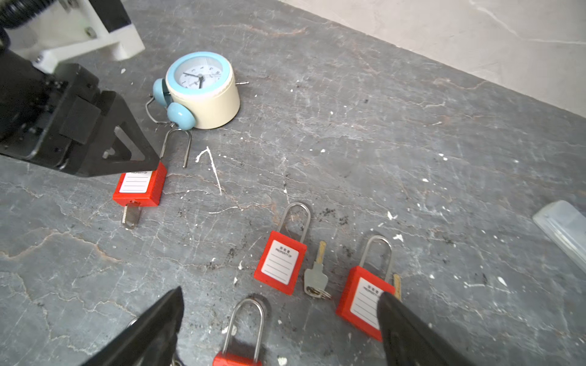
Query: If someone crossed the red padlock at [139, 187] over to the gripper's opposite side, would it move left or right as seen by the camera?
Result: Right
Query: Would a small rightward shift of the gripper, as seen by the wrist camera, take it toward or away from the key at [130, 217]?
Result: Away from
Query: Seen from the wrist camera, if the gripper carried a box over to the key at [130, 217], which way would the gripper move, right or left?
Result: Left
